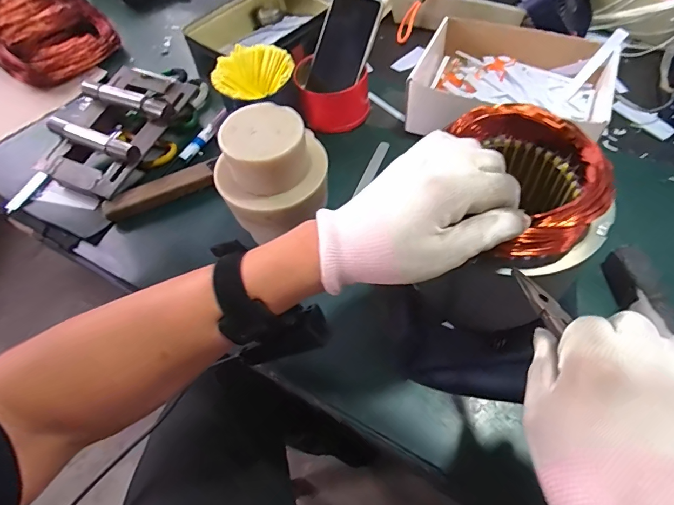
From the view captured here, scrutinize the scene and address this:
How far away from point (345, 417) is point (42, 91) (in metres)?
0.756

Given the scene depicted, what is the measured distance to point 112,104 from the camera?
60.7cm

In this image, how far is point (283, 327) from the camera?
1.053 feet

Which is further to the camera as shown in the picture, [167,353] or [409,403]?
[409,403]

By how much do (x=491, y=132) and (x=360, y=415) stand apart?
28.5cm

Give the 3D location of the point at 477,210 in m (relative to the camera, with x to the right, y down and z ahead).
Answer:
(0.090, -0.027, 0.259)

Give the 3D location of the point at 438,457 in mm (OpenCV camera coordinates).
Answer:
(93, 186, 369)

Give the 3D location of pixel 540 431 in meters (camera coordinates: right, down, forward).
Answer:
(0.104, 0.091, 0.204)

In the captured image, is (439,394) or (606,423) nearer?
(606,423)

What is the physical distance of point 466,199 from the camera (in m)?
0.253

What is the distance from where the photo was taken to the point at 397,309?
0.412 metres

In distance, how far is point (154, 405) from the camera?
0.317 m

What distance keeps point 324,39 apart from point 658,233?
0.503 metres

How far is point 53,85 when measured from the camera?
738 millimetres

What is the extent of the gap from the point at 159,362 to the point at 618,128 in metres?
0.634

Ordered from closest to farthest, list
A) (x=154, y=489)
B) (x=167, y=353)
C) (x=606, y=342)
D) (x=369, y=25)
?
1. (x=606, y=342)
2. (x=167, y=353)
3. (x=154, y=489)
4. (x=369, y=25)

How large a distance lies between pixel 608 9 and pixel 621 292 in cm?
52.4

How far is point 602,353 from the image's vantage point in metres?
0.187

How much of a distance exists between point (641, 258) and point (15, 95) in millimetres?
972

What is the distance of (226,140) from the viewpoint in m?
0.400

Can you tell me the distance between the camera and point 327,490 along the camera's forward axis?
40.59 inches

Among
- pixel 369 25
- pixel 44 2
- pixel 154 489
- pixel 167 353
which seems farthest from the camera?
pixel 44 2
